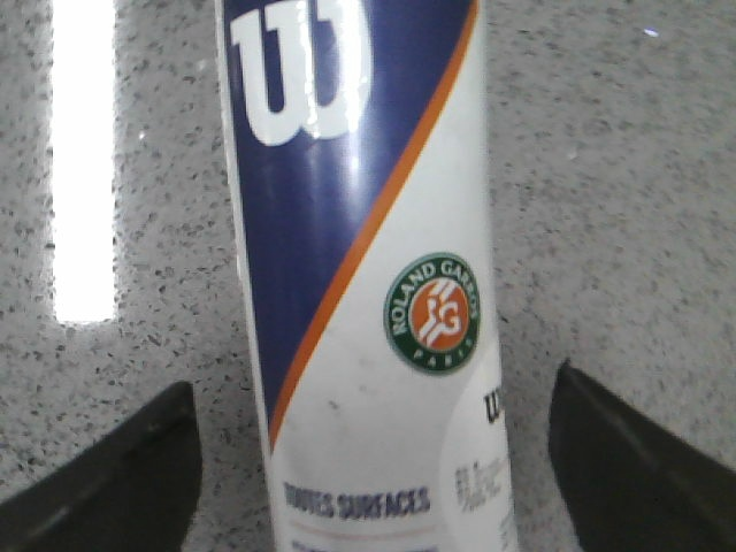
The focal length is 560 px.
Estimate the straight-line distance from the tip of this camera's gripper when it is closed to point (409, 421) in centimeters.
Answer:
2.7

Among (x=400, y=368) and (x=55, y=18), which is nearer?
(x=400, y=368)

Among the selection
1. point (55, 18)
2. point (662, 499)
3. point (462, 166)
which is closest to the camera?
point (662, 499)

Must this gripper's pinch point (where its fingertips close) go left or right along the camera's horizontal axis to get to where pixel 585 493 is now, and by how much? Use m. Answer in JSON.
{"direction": "right", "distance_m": 0.033}

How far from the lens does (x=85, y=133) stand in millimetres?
163

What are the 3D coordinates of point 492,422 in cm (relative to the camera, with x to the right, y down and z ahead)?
(2.1, 2.8, 10.0)

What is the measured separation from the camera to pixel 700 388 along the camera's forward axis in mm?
232

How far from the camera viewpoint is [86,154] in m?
0.164

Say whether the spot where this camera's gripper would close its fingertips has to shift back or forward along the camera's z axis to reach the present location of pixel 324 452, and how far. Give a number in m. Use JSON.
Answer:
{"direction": "back", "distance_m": 0.024}

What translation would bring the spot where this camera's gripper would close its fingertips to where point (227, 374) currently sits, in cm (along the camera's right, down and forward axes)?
(-4.7, 0.3, 6.3)

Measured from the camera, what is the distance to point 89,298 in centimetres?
16.8

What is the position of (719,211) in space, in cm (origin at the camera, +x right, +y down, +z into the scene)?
(13.8, -2.1, 22.5)

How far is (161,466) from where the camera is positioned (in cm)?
8.5

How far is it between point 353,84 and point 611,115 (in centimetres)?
15.6

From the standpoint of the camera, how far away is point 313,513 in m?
0.097

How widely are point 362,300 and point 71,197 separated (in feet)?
0.382

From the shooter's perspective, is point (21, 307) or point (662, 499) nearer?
point (662, 499)

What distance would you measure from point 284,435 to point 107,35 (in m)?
0.130

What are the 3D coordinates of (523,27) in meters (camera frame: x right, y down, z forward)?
(0.052, -0.081, 0.195)

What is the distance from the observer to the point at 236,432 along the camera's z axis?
0.599 feet

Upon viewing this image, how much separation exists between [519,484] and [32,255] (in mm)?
181

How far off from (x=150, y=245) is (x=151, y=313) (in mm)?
21

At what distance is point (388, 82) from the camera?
0.277ft

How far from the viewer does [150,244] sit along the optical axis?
171 mm

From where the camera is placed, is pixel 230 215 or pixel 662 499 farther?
pixel 230 215

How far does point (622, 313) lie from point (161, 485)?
18.6 centimetres

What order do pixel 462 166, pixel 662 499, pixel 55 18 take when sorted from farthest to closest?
pixel 55 18
pixel 462 166
pixel 662 499
